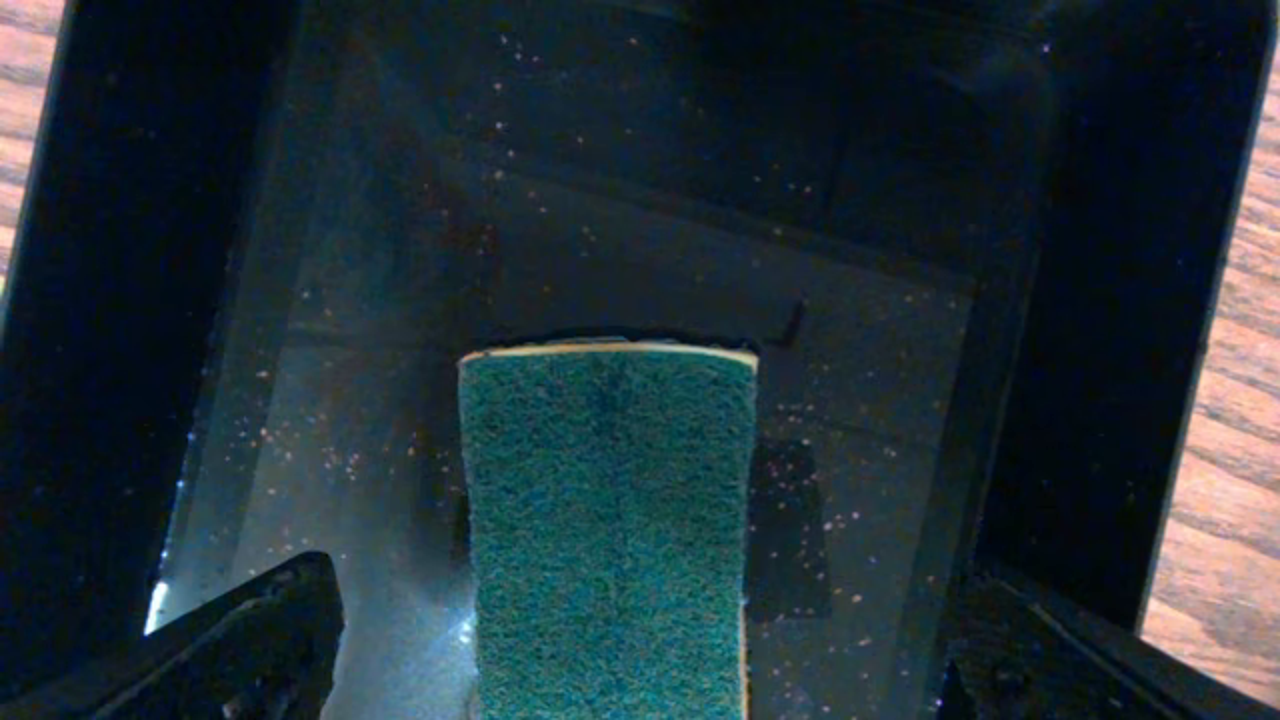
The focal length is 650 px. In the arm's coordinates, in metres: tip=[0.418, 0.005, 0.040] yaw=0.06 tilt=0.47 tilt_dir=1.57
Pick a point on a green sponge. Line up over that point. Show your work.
Green sponge: pixel (607, 423)
Going straight down, the gripper lands at: (634, 550)
Gap right in the picture ≈ -0.005 m
Gap up in the picture ≈ 0.023 m
Picture right, in the arm's axes = (cos(yaw), sin(yaw)) = (cos(0.06), sin(0.06)) = (0.998, 0.060)
Picture up, in the arm's axes = (-sin(yaw), cos(yaw)) = (-0.060, 0.998)
Move = gap right × picture right + gap up × picture up = -0.005 × (0.998, 0.060) + 0.023 × (-0.060, 0.998) = (-0.006, 0.023) m
Target = tip + move = (0.418, 0.005) + (-0.006, 0.023) = (0.412, 0.028) m
Length of the move = √((-0.006)² + 0.023²) = 0.024 m
Already lined up (within 0.02 m)? 0.024 ≥ 0.02, so no
